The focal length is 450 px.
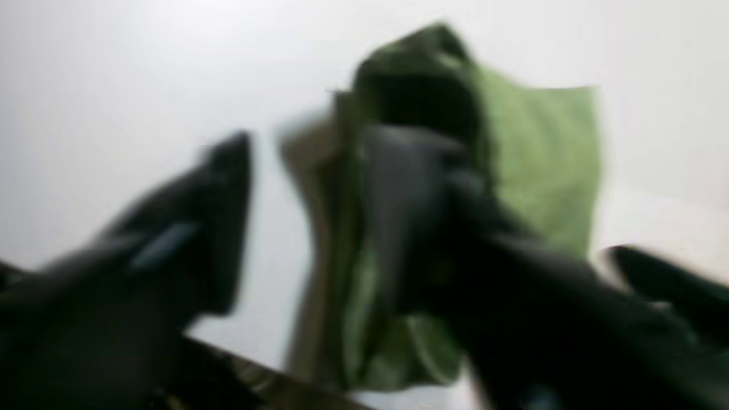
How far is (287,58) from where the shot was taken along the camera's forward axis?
0.222 m

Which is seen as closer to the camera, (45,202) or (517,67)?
(45,202)

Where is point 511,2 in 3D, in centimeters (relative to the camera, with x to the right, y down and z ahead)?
(10.1, -14.2, 31.6)

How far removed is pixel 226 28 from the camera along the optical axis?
20.2 cm

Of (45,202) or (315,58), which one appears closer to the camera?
(45,202)

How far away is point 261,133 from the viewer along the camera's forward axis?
216 millimetres

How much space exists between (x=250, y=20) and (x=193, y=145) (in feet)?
0.222

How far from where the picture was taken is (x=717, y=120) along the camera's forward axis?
0.531 meters

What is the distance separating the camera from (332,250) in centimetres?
24.5

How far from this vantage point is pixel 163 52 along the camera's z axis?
0.186 m

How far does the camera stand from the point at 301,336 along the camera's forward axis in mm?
237

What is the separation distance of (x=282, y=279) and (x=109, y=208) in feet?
0.295

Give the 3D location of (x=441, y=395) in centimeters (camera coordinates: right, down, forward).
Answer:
(4.9, 12.5, 30.7)

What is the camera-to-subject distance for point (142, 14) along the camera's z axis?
0.590 feet

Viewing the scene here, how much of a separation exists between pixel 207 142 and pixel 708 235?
0.561 meters

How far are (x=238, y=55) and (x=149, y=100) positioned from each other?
48 millimetres

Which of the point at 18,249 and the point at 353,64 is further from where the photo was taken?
the point at 353,64
